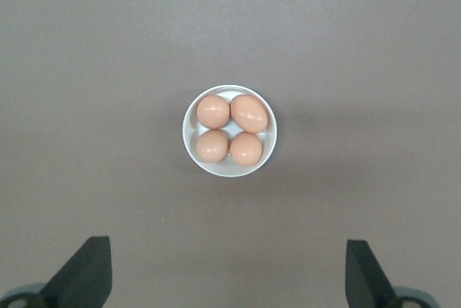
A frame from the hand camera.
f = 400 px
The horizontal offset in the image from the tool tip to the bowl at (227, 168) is three centimetres to the left.
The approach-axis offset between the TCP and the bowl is thirty-five centimetres.
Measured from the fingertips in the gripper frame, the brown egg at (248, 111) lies zero centimetres to the right, one centimetre up and thirty-five centimetres forward.
